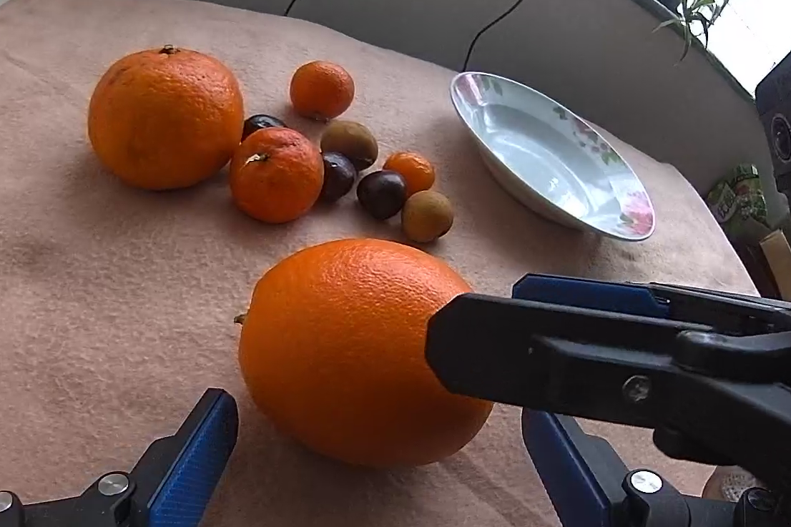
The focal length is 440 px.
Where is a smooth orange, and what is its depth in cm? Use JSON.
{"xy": [332, 344], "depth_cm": 9.8}
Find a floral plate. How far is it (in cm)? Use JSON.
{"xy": [546, 156], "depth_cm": 32.7}
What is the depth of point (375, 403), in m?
0.098
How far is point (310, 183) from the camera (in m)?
0.177
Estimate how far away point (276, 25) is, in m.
0.316
